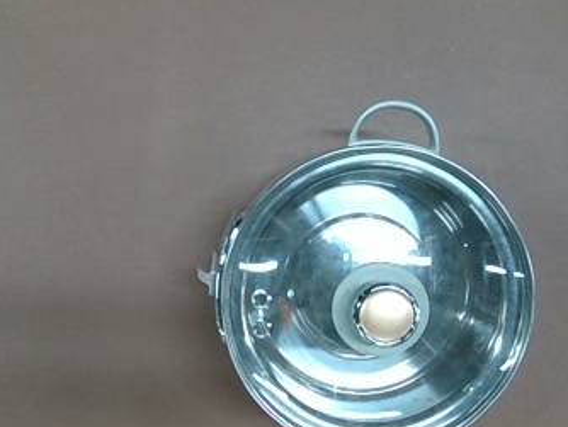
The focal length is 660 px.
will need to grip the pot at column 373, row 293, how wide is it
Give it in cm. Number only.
24.3
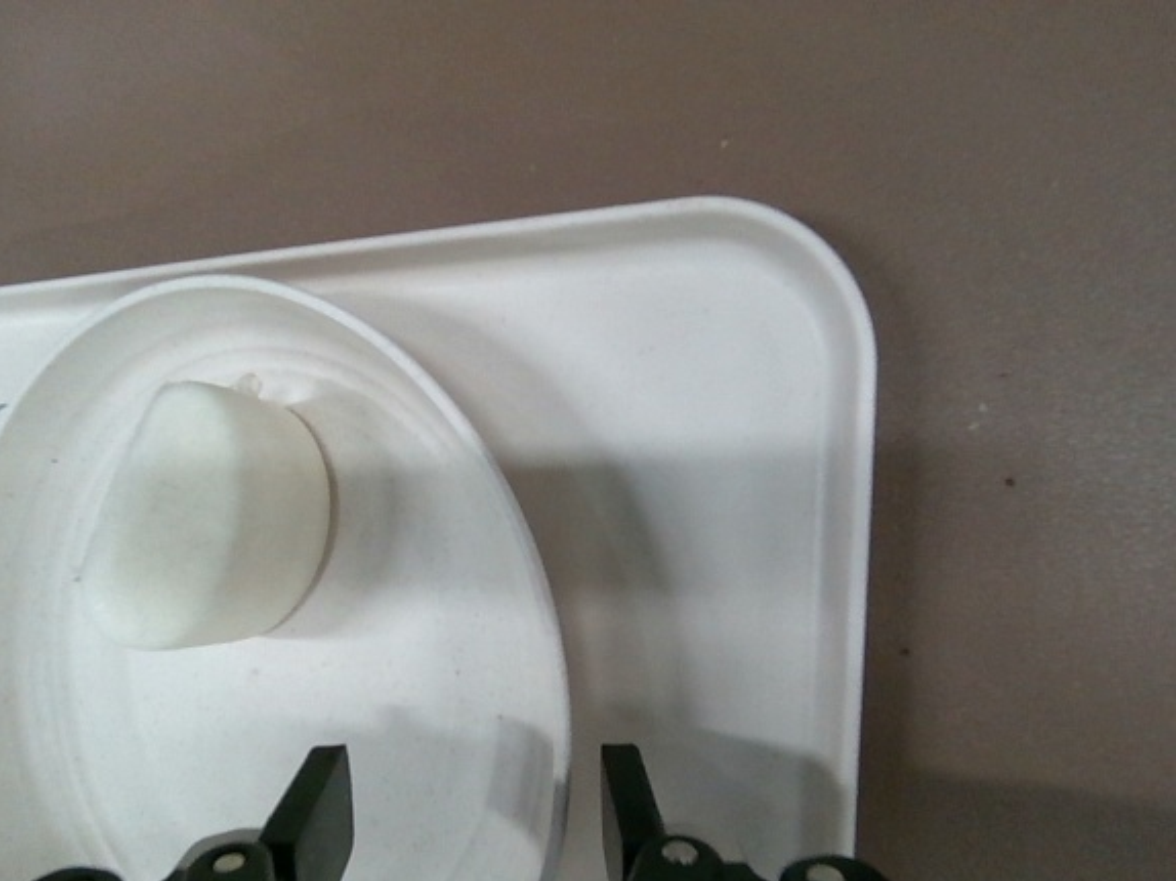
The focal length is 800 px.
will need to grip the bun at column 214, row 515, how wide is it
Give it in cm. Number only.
5.3
